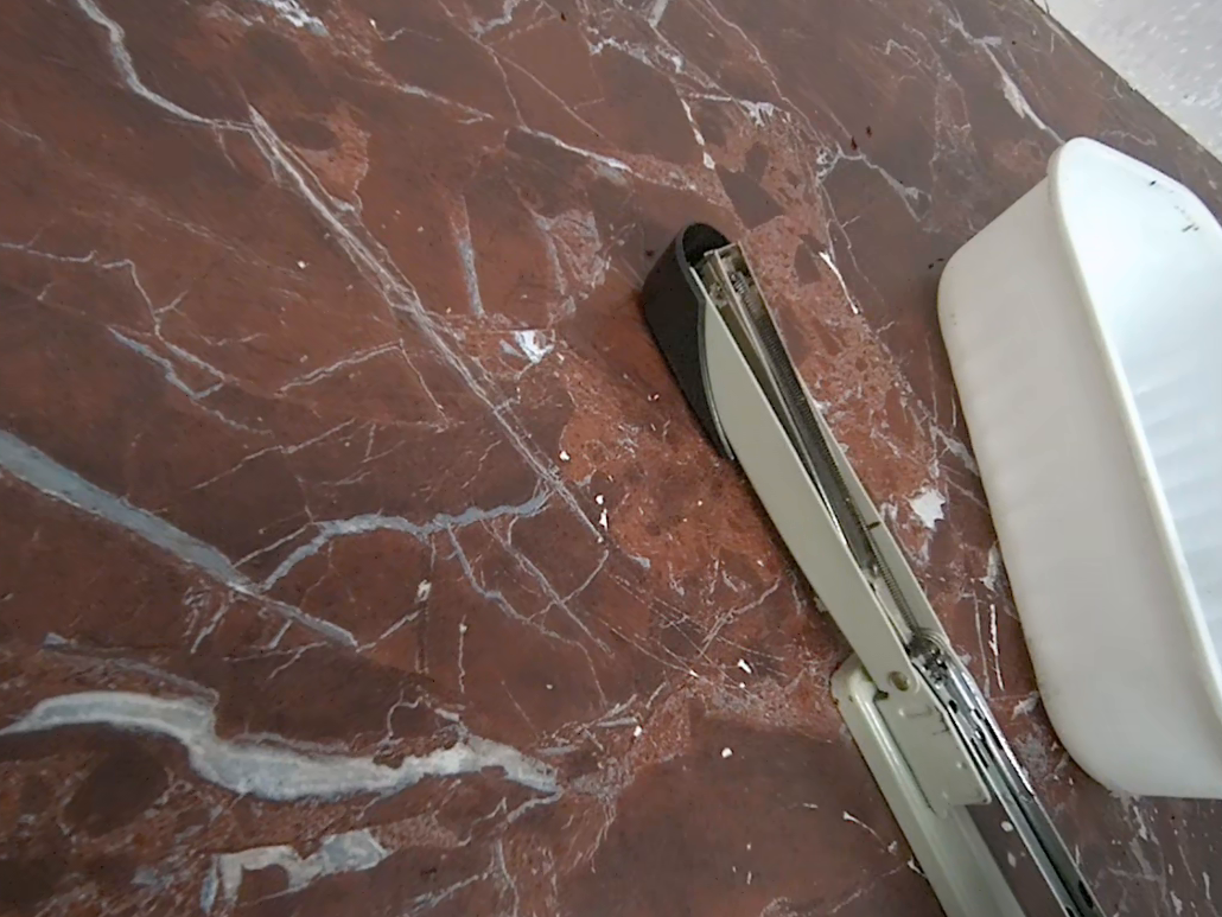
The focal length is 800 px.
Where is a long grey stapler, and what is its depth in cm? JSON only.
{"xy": [915, 708], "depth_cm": 24.2}
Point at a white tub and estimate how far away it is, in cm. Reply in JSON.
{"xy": [1168, 634], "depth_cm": 26.0}
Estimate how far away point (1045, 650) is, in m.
0.303
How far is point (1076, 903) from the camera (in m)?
0.247
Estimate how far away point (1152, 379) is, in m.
0.396
